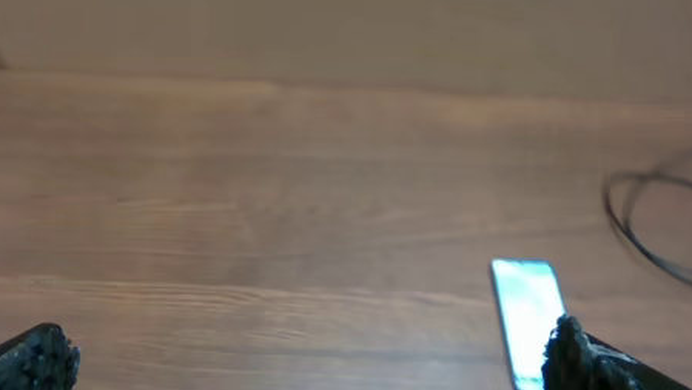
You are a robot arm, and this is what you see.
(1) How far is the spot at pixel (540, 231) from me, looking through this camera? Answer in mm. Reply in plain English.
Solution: In camera coordinates, the spot at pixel (540, 231) has a depth of 677 mm.
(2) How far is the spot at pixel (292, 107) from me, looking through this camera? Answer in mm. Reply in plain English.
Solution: In camera coordinates, the spot at pixel (292, 107) has a depth of 784 mm.
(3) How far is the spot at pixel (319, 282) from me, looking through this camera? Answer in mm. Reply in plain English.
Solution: In camera coordinates, the spot at pixel (319, 282) has a depth of 598 mm.
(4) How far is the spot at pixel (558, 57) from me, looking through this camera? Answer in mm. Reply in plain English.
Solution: In camera coordinates, the spot at pixel (558, 57) has a depth of 802 mm.
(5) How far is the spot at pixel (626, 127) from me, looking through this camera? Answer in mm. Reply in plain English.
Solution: In camera coordinates, the spot at pixel (626, 127) has a depth of 826 mm.
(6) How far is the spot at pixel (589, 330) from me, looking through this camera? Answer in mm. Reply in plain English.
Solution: In camera coordinates, the spot at pixel (589, 330) has a depth of 594 mm.
